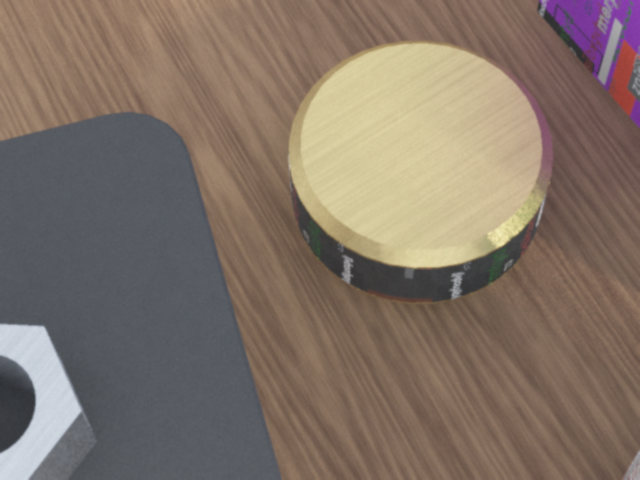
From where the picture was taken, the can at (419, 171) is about 42cm away.
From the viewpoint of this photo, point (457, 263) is 41cm away.
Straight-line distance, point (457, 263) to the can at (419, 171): 3cm.
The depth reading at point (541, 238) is 45cm.
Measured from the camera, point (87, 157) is 34cm away.
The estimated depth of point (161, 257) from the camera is 33cm.
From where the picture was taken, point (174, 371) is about 32cm away.
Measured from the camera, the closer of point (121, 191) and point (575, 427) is point (121, 191).
